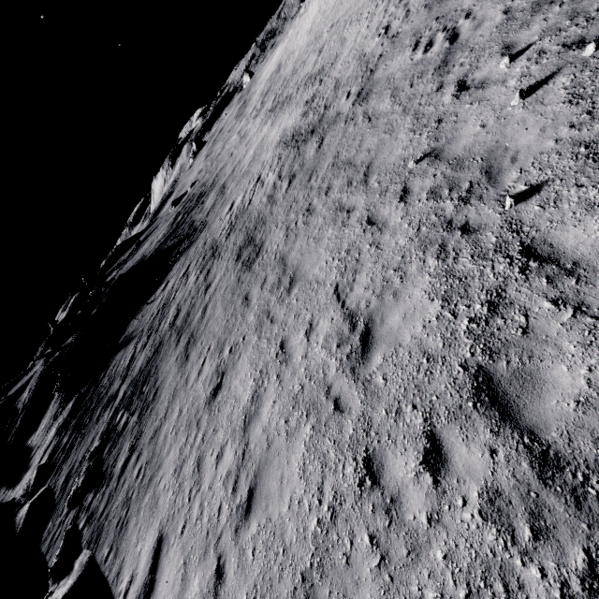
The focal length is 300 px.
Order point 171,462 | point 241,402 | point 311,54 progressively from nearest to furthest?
point 241,402, point 171,462, point 311,54

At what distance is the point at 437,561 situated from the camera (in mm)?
3590

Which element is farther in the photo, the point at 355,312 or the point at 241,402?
the point at 241,402

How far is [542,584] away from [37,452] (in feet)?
98.6

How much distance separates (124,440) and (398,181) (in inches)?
594

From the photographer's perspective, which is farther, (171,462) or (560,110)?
(171,462)

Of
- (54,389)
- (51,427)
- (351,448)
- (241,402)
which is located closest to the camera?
(351,448)

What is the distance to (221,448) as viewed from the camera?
8039 mm

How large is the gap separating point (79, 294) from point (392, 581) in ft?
317

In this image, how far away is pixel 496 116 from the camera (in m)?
6.41

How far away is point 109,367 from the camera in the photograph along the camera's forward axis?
854 inches

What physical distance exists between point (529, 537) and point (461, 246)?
422 cm

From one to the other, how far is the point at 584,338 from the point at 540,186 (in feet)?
8.93

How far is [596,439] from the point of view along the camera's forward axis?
313 centimetres

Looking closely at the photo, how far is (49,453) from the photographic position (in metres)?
20.2

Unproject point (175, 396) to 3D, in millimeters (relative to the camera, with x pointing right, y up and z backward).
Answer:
(-4972, -3884, -12008)

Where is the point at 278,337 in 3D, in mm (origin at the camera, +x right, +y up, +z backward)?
(-606, -1092, -8625)

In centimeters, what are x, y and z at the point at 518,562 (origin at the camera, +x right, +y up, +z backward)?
(228, -273, -311)

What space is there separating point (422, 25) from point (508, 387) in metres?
14.1

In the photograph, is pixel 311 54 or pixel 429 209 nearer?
pixel 429 209

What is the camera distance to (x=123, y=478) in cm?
1158

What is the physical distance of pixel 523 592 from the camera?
2.98 m

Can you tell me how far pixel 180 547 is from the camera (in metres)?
7.32
